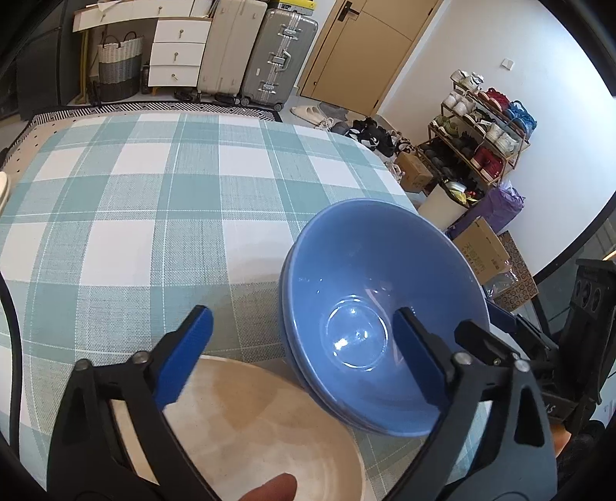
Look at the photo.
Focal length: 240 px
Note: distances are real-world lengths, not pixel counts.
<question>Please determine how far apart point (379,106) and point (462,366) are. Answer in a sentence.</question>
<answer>From point (379,106) to point (462,366) it is 359.6 cm.</answer>
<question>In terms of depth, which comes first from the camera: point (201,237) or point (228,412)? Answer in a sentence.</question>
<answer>Between point (228,412) and point (201,237), the nearer to the camera turns out to be point (228,412).</answer>
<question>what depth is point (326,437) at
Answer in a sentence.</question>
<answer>The distance from the camera to point (326,437) is 16.0 cm.</answer>
